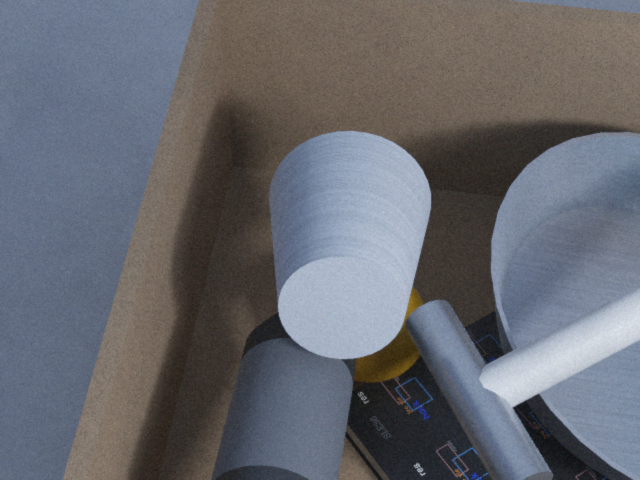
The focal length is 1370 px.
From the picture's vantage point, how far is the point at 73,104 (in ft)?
3.24

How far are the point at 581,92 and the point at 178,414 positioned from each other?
31.7 cm

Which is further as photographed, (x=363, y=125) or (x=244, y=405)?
(x=363, y=125)

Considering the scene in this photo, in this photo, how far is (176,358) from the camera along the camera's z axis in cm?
81.3

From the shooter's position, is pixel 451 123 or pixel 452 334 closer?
pixel 452 334

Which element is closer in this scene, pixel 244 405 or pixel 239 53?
pixel 244 405

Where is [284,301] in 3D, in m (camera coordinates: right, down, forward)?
(-0.018, 0.031, 0.679)

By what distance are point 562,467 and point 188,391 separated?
229 mm

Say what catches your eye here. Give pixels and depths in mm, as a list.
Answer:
- cup (346, 241): 671 mm

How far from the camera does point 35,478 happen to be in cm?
80.2

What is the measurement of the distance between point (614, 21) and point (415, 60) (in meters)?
0.12

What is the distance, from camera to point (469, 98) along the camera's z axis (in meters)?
0.86

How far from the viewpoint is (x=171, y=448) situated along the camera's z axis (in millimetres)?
812

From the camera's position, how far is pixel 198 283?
861 mm

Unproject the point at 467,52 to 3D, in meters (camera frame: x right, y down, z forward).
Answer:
(0.090, -0.114, 0.834)

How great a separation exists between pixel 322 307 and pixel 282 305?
0.065 ft

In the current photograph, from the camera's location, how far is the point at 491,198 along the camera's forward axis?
0.93 meters

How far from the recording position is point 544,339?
691 millimetres
